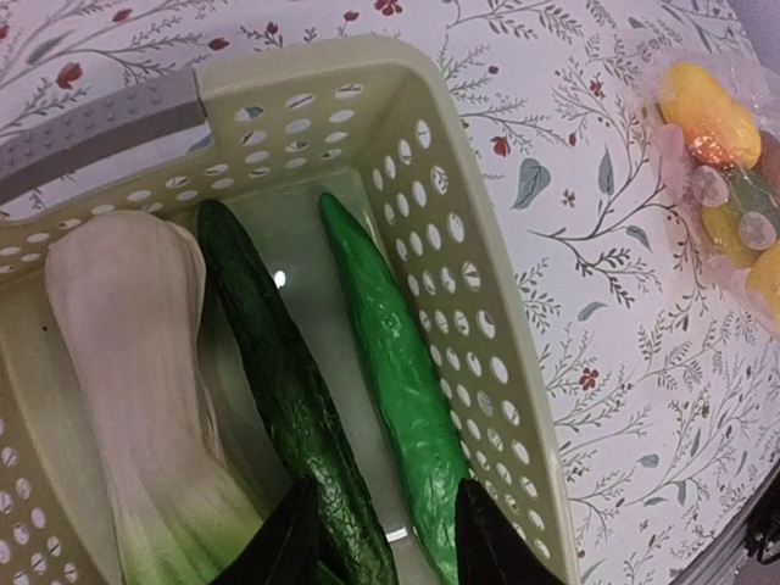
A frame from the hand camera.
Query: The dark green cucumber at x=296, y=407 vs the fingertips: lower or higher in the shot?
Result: higher
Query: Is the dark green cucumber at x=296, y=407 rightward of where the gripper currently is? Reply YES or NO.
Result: NO
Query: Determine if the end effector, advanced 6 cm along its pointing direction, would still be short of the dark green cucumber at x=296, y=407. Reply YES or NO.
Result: NO
